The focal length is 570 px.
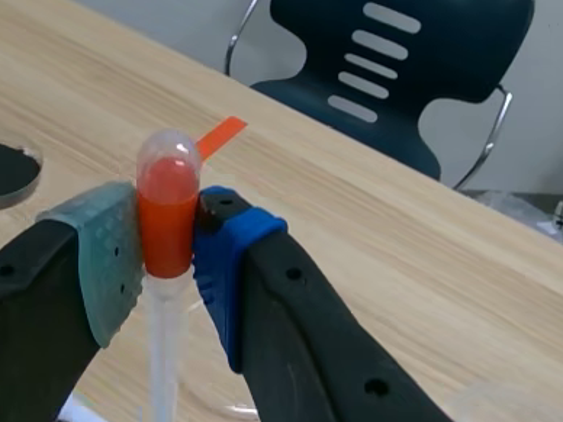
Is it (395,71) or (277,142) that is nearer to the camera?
(277,142)

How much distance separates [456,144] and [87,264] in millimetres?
1614

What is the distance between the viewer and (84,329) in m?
0.096

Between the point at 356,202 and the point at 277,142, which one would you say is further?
the point at 277,142

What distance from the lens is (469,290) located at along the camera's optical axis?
0.483 m

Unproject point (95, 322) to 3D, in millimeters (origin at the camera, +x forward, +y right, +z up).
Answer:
(99, -33, -20)

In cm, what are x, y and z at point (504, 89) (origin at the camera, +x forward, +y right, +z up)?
(105.1, 39.5, 21.9)

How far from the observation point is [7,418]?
75 mm

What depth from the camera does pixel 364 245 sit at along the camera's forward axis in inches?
19.14

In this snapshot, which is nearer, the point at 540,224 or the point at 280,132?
the point at 280,132

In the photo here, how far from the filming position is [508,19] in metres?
0.996

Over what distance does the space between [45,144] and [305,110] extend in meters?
0.788

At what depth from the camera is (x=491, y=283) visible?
49.7cm

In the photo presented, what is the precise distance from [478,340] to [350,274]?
0.345ft

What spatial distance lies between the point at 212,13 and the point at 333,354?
1.234 m

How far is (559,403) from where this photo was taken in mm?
423

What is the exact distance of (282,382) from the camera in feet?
0.263
